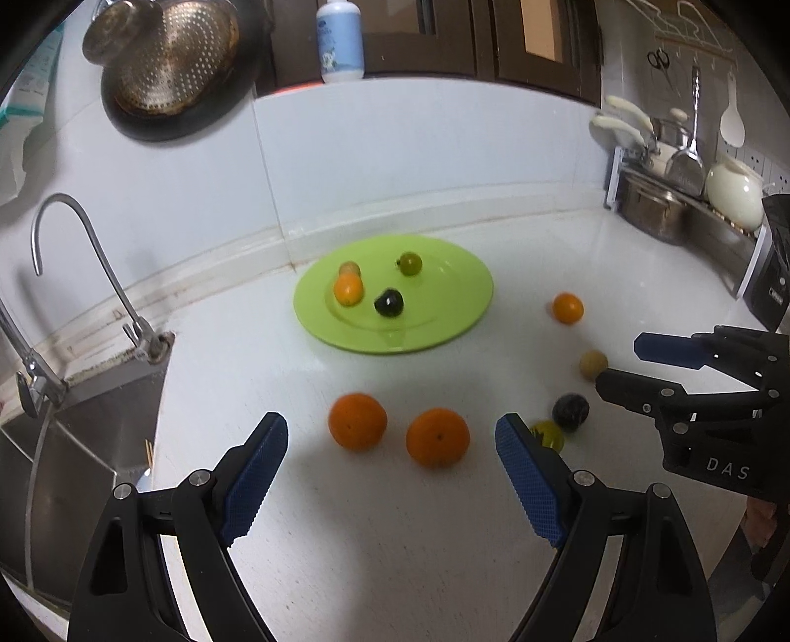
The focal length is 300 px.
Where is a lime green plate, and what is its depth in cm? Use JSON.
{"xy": [458, 316], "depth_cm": 28.3}
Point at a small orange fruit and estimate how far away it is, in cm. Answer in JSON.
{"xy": [567, 308], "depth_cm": 26.9}
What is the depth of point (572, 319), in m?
0.272
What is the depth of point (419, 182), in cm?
41.5
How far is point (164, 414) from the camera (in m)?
0.237
